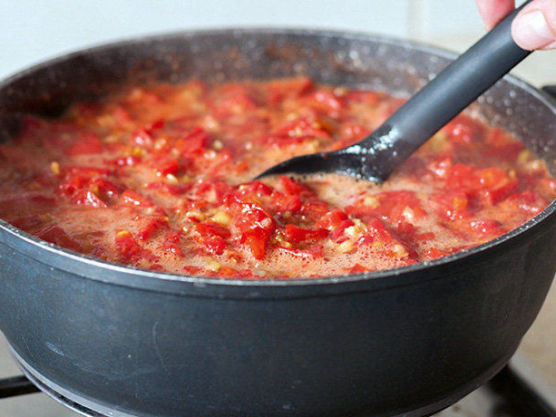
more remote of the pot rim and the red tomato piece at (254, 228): the red tomato piece
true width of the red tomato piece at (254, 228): 0.018 m
